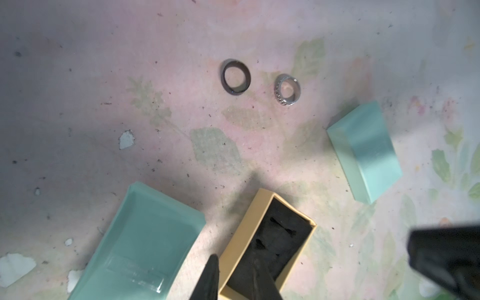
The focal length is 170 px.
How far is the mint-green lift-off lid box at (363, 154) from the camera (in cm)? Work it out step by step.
True span ~ 5.1 cm
Edges: (341, 164), (391, 143)
Apparent span = sqrt((391 - 341)**2 + (164 - 143)**2) = 54 px
Depth = focal length * true span / apparent span = 170 * 5.1 / 54 = 16.1 cm
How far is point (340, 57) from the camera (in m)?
0.162
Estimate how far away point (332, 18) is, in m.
0.157
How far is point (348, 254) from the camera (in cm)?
17.6
